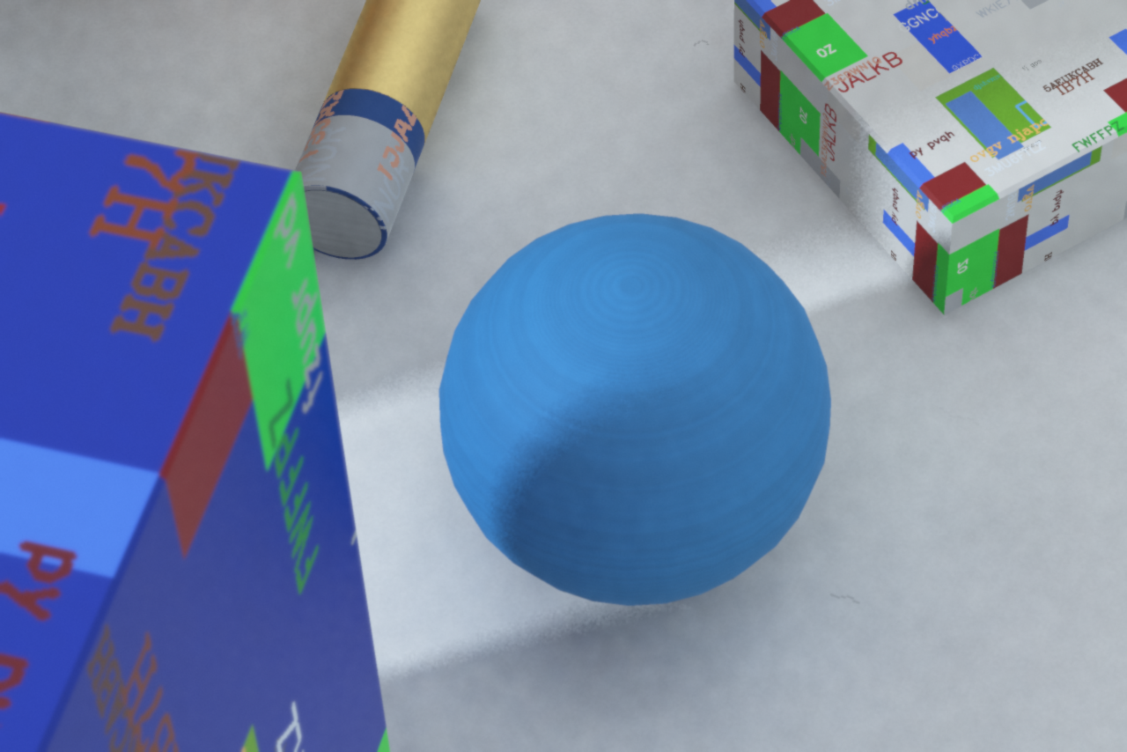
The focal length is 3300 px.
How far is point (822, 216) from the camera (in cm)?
62.9
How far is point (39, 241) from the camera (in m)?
0.406
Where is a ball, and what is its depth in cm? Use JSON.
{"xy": [635, 409], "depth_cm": 52.8}
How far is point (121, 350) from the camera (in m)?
0.395
